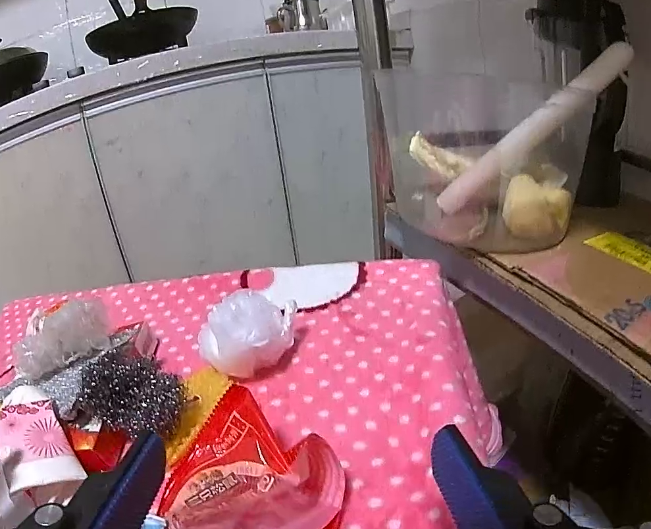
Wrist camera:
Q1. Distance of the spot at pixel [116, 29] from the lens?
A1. About 79.4 cm

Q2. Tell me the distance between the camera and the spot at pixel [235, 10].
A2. About 119.7 cm

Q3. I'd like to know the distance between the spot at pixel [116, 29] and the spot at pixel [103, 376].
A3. About 96.7 cm

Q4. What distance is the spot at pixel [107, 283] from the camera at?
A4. About 82.4 cm

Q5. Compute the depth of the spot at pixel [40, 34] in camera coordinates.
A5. About 93.9 cm

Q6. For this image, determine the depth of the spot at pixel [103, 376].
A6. About 21.1 cm

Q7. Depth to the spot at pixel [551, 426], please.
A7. About 54.0 cm

